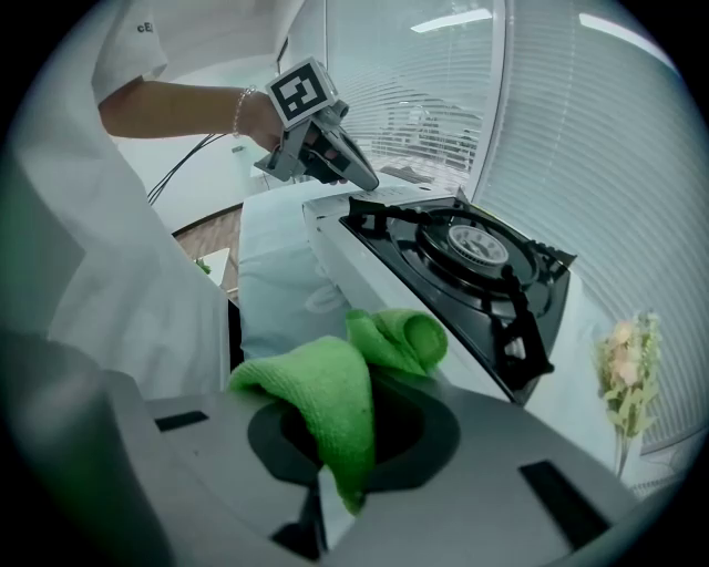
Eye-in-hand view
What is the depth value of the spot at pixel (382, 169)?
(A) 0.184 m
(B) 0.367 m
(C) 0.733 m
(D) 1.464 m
C

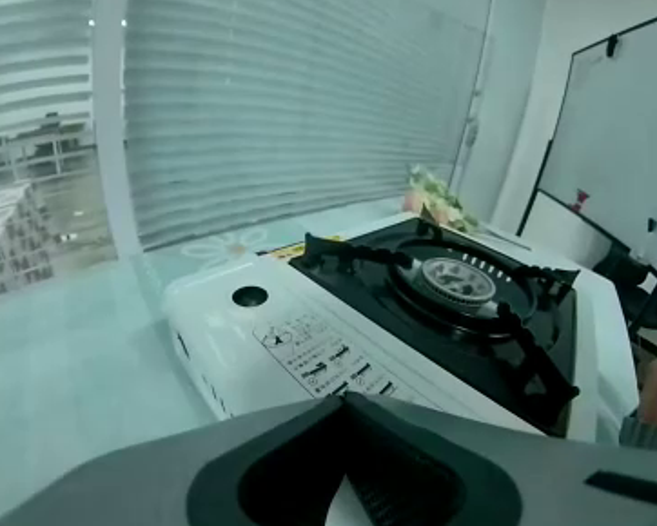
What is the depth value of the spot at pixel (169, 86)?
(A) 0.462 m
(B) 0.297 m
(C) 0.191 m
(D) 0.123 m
B

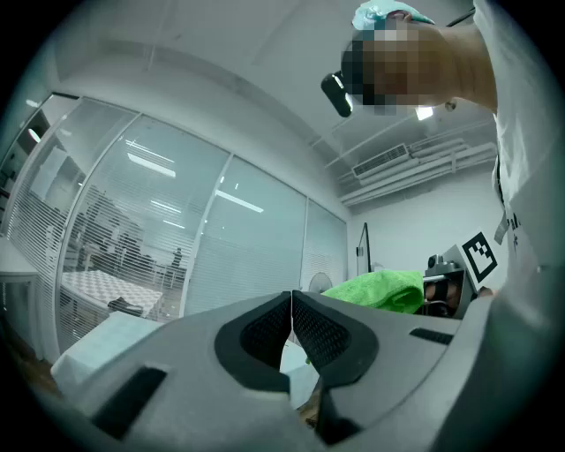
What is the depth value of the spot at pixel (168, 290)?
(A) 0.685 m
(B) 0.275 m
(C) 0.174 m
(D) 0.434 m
A

